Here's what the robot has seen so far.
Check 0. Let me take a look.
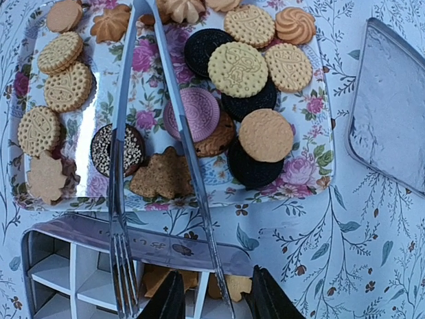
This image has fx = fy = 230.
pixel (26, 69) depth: 17.2 centimeters
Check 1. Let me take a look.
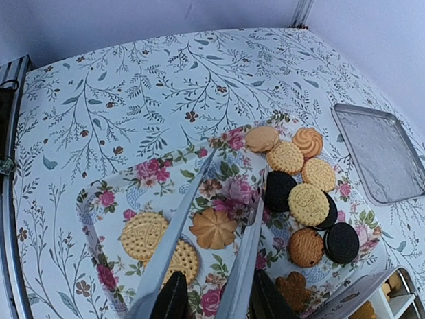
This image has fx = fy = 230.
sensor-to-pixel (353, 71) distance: 46.6 centimeters
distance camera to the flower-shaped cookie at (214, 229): 20.8 centimeters
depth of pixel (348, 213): 24.9 centimeters
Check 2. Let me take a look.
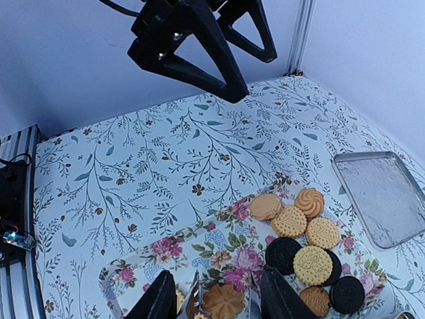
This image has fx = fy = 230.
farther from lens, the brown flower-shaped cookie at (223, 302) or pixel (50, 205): Pixel (50, 205)
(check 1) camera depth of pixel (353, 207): 25.5 centimeters
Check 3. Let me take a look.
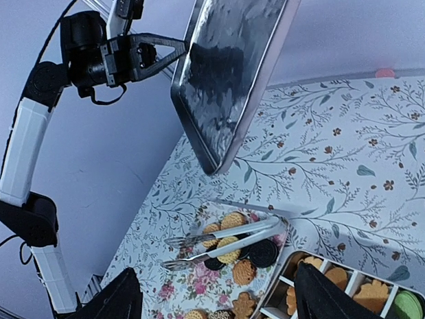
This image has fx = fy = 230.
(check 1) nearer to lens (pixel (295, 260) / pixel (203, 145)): Pixel (295, 260)
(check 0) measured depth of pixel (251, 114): 17.2 centimeters
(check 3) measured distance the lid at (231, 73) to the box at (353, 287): 25.0 centimeters
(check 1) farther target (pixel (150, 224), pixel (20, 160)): Pixel (20, 160)
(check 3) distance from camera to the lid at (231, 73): 18.8 centimeters
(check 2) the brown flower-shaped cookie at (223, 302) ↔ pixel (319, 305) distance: 10.7 centimeters
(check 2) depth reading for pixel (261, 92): 52.7 centimeters
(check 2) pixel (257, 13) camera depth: 19.5 centimeters
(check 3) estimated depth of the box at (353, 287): 19.4 centimeters
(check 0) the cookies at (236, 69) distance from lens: 17.1 centimeters
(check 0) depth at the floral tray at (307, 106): 19.9 centimeters
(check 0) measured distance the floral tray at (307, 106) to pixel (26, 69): 27.8 centimeters
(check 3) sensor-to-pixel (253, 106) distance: 16.0 centimeters
